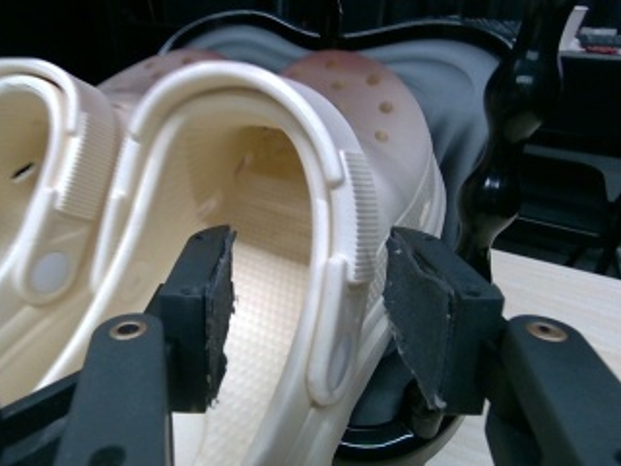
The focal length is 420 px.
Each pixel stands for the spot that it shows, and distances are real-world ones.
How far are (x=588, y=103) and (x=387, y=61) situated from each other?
822 millimetres

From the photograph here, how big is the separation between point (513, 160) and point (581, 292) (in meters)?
0.385

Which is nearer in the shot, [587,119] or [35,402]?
[35,402]

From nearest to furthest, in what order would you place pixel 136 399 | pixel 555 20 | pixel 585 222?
pixel 136 399 < pixel 555 20 < pixel 585 222

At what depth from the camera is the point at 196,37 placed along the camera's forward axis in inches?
13.47

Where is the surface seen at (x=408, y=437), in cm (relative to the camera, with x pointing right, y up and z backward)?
(3.7, -7.8, -16.3)

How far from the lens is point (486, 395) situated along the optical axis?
7.7 centimetres

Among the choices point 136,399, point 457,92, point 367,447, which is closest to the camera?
point 136,399

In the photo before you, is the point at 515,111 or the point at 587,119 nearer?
the point at 515,111

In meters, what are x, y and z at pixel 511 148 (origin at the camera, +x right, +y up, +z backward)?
(0.051, 0.022, -0.112)

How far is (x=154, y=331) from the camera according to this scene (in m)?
0.068

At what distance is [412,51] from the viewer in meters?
0.304

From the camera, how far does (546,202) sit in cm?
110.9

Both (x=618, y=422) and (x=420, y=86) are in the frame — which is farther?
(x=420, y=86)

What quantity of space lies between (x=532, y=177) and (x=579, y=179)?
0.126 metres

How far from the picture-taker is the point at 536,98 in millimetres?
104

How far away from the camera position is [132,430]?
0.048m

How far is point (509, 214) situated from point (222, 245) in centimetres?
7.7

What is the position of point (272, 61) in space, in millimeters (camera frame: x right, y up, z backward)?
(-29, 131, -318)

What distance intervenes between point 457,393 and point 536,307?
37.2 centimetres

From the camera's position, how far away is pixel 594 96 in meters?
0.909

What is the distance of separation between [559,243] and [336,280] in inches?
44.42

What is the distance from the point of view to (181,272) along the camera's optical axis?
0.268ft
